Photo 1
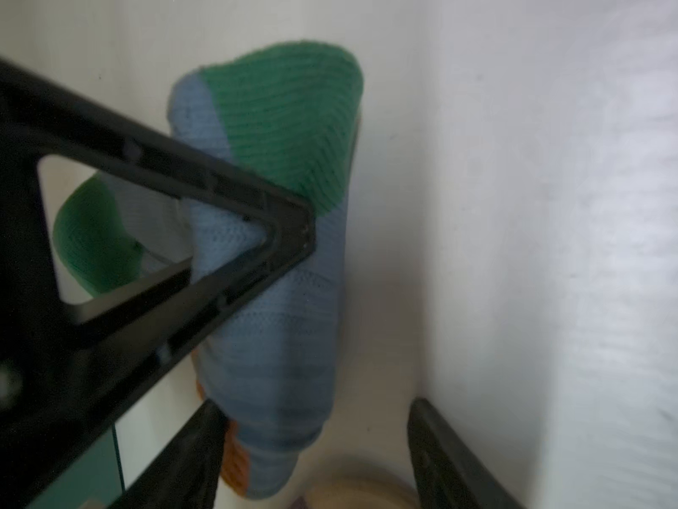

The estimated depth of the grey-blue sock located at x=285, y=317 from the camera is 80 mm.
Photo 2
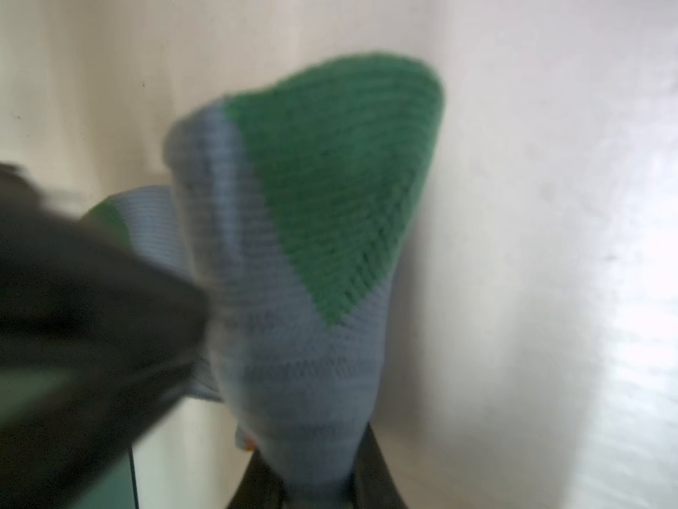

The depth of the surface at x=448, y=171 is 70 mm.
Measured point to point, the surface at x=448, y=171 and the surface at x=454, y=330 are 39 mm apart.
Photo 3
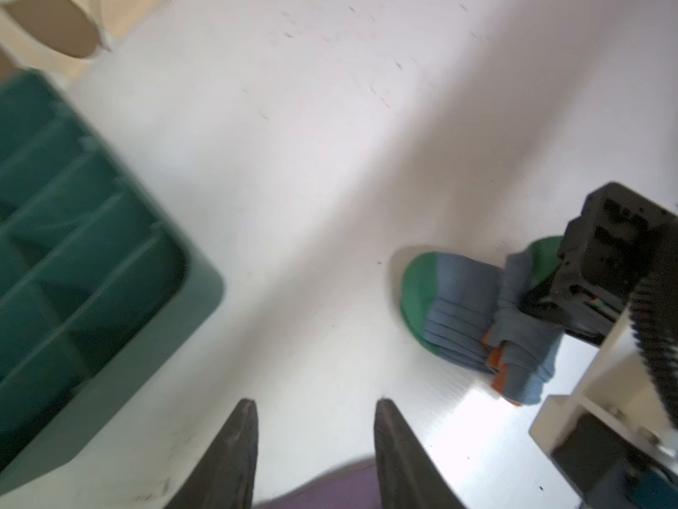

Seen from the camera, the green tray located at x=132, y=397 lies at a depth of 255 mm.
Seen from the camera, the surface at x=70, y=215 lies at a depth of 268 mm.
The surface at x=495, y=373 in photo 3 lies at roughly 251 mm from the camera.
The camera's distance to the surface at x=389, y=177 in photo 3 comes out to 308 mm.
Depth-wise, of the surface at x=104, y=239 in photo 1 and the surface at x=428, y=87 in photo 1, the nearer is the surface at x=428, y=87 in photo 1.
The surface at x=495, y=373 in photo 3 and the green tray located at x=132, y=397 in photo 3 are 329 mm apart.
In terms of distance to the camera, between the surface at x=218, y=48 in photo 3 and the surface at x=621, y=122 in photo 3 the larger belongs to the surface at x=218, y=48 in photo 3.
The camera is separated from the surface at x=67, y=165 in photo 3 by 285 mm.
